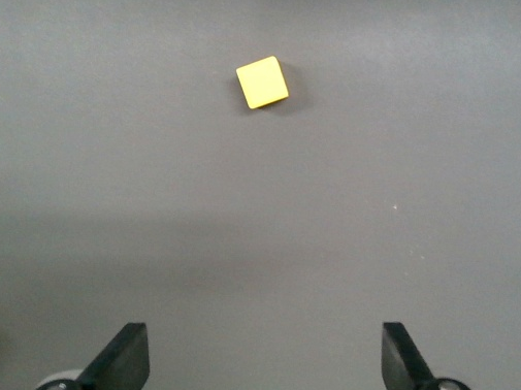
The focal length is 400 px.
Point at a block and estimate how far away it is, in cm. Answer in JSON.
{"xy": [261, 77], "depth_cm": 48.1}
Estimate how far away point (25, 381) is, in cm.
65.6
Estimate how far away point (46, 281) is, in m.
0.61
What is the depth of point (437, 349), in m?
0.61
